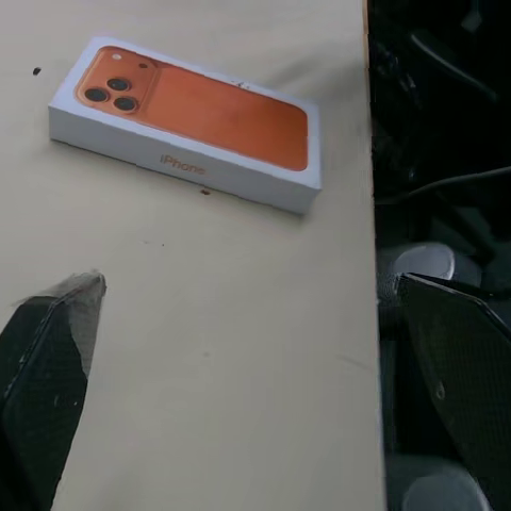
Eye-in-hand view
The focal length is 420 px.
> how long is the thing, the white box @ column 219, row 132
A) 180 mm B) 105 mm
A
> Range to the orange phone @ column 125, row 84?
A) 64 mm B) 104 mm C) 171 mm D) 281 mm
D
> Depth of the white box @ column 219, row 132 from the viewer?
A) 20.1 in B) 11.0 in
B
